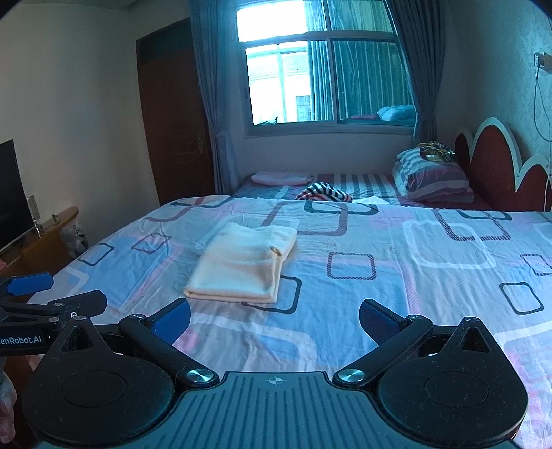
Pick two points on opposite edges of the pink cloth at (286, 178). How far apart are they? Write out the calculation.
Actual size ≈ 51.3 cm
Endpoints: (250, 178), (312, 178)
Size in pixels = 312 - 250 = 62 px
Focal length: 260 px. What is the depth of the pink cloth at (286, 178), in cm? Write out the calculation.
Distance from the camera = focal length · actual size / size in pixels = 260 · 51.3 / 62 = 215.1 cm
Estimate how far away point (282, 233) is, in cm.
62.7
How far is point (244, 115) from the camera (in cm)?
221.8
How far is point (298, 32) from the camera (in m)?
1.797
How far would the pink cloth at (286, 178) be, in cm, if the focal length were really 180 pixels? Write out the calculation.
Distance from the camera = focal length · actual size / size in pixels = 180 · 51.3 / 62 = 148.9 cm
